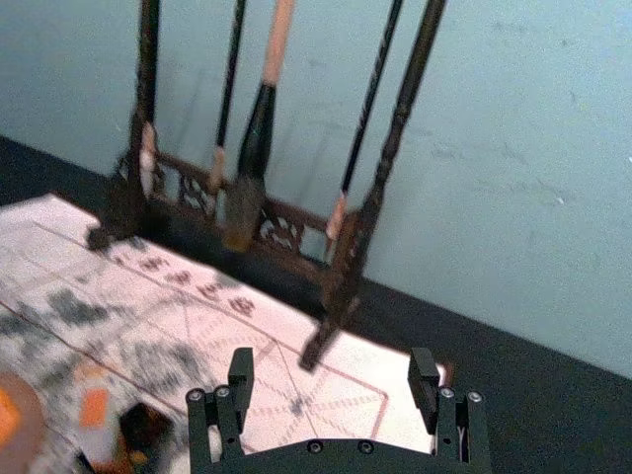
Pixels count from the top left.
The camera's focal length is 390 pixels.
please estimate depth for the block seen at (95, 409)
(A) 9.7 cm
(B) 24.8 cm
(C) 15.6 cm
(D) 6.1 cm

(C) 15.6 cm

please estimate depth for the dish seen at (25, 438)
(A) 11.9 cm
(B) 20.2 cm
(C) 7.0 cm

(B) 20.2 cm

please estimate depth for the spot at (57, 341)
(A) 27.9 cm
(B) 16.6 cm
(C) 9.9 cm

(A) 27.9 cm

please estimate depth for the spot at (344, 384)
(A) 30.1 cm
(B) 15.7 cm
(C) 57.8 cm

(A) 30.1 cm

